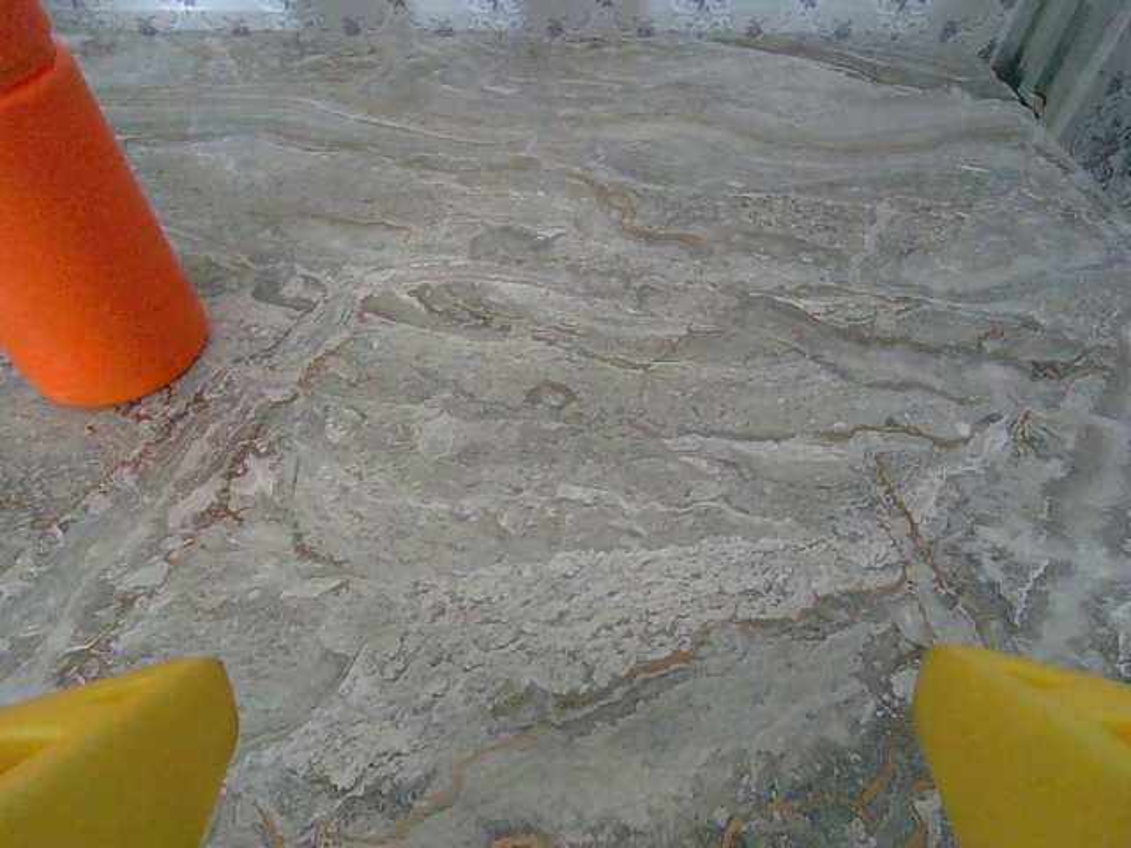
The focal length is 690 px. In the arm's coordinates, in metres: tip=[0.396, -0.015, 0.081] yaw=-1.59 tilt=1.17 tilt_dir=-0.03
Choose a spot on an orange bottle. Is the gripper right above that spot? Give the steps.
Orange bottle: at (103, 322)
Going straight down, the gripper lands at: (571, 805)
Error right in the picture ≈ -0.127 m
Error up in the picture ≈ 0.111 m
Picture right, in the arm's axes = (cos(yaw), sin(yaw)) = (cos(-1.59), sin(-1.59)) = (-0.019, -1.000)
Picture up, in the arm's axes = (-sin(yaw), cos(yaw)) = (1.000, -0.019)
Move = error right * picture right + error up * picture up = -0.127 * (-0.019, -1.000) + 0.111 * (1.000, -0.019) = (0.113, 0.125) m
Target = tip + move = (0.396, -0.015) + (0.113, 0.125) = (0.509, 0.110) m
Length of the move = sqrt(0.113^2 + 0.125^2) = 0.169 m
Lined up (within 0.02 m)? 0.169 >= 0.02, so no
